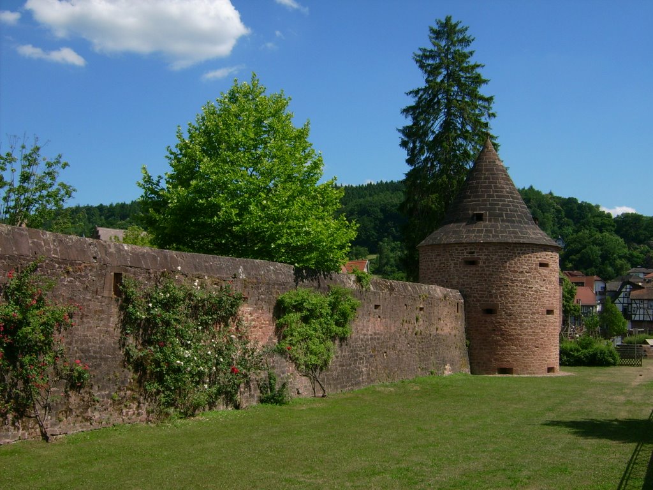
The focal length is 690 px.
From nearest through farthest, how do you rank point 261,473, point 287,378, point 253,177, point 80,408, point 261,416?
1. point 261,473
2. point 80,408
3. point 261,416
4. point 287,378
5. point 253,177

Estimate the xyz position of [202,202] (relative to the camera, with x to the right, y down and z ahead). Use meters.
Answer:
(-3.78, -1.29, 20.91)

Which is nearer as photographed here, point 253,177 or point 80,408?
point 80,408

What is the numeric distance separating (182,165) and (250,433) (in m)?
13.8

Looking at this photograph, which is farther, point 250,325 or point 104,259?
point 250,325

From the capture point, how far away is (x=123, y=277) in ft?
34.7

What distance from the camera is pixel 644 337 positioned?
55438 millimetres

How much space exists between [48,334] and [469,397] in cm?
1052

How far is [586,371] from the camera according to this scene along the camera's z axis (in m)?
26.4

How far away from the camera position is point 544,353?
24047 millimetres

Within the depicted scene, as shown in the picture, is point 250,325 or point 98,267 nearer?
point 98,267

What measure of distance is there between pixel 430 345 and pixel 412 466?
42.4 feet

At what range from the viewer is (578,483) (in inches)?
299

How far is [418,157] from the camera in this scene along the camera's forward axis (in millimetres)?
32750

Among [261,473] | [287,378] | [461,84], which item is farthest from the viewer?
[461,84]

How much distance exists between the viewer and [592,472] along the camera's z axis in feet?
26.8

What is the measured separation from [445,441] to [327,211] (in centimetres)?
1520

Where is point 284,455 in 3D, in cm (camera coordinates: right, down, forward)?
(-56, 278, 906)

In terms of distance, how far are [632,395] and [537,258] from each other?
24.0ft

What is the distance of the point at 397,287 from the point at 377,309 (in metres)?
1.40

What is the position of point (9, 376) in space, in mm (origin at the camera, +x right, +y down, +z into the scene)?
(-4122, 1706, 8922)

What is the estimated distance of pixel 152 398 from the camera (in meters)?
11.0

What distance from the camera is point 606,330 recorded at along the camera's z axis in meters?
69.2
